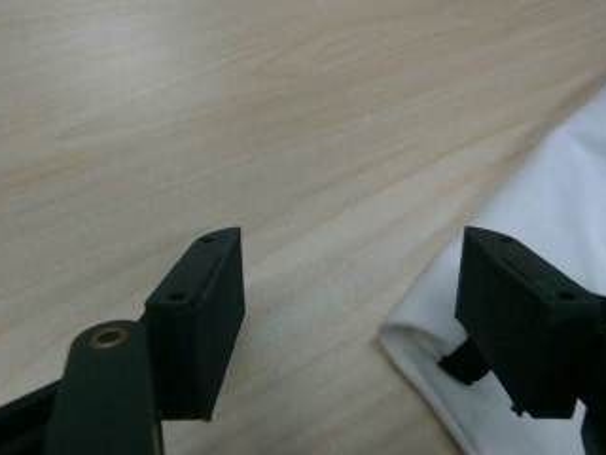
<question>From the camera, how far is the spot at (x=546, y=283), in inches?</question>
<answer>2.7 in</answer>
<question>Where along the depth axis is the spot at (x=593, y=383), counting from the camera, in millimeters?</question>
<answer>62 mm</answer>
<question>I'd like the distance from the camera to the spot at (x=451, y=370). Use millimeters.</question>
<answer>111 mm</answer>
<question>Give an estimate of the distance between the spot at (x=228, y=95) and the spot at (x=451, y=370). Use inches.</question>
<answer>4.8 in</answer>
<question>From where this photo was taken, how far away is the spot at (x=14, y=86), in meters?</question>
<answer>0.153 m</answer>
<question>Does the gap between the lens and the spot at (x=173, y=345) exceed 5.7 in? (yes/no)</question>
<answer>no</answer>
